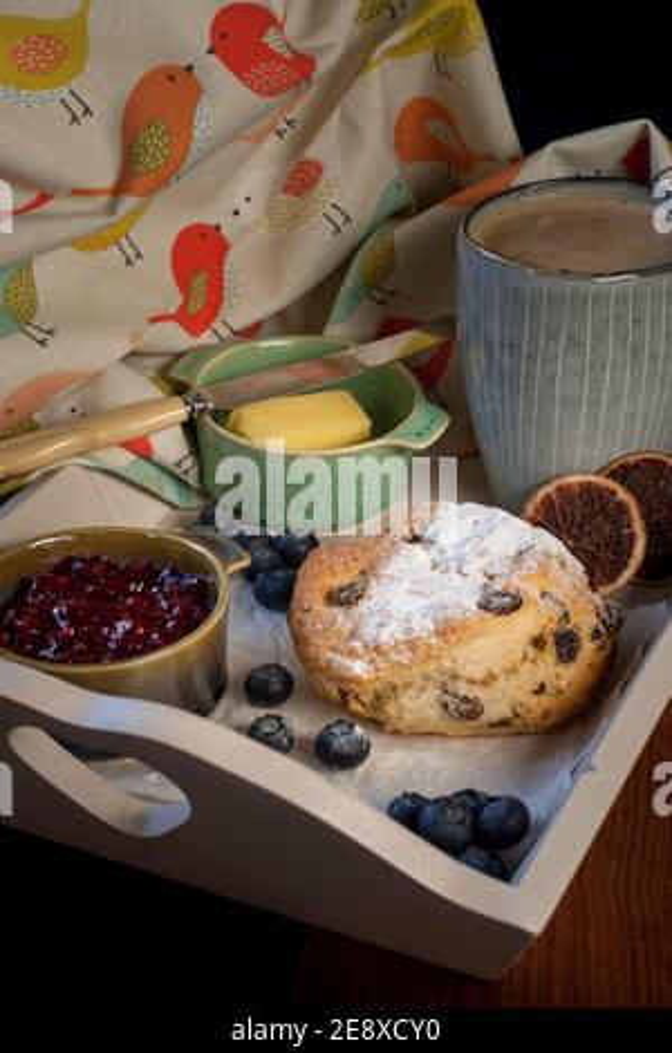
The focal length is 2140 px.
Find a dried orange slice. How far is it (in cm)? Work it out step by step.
Location: (594, 525)
Endpoints: (549, 482), (637, 570)
Apparent size = sqrt((637 - 549)^2 + (570 - 482)^2) = 124 px
True size ≈ 4.1 cm
Distance from the camera = focal length * true size / apparent size = 2140 * 4.1 / 124 = 70.8 cm
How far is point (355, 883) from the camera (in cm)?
56.3
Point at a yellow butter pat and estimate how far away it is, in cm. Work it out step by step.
Location: (303, 422)
Endpoints: (227, 422), (370, 422)
Apparent size = 370 - 227 = 143 px
True size ≈ 5.0 cm
Distance from the camera = focal length * true size / apparent size = 2140 * 5.0 / 143 = 74.8 cm
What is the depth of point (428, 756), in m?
0.647
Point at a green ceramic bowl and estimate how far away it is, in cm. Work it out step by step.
Location: (330, 467)
Endpoints: (173, 375), (424, 449)
Apparent size = sqrt((424 - 173)^2 + (449 - 375)^2) = 262 px
True size ≈ 9.2 cm
Distance from the camera = focal length * true size / apparent size = 2140 * 9.2 / 262 = 75.1 cm
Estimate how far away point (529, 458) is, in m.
0.740
